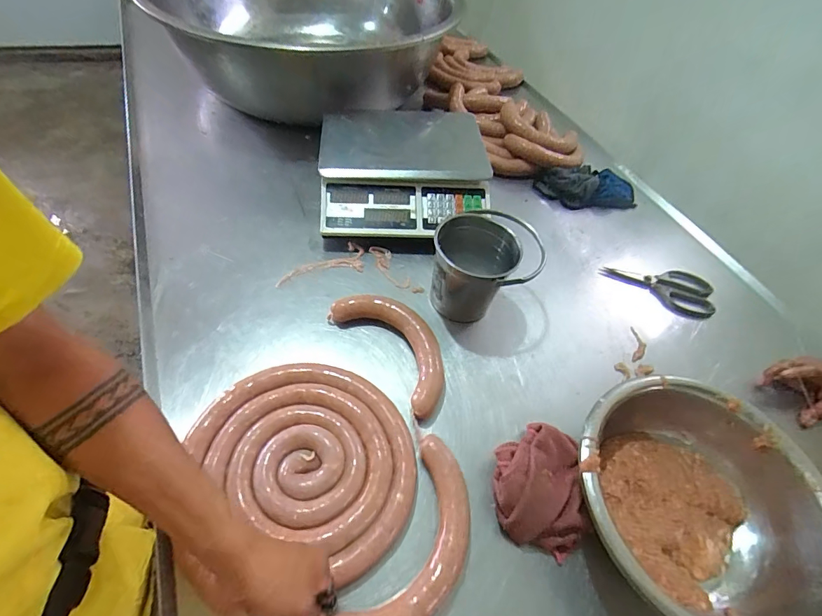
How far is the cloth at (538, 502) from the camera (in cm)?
53.2
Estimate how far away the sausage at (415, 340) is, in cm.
64.8
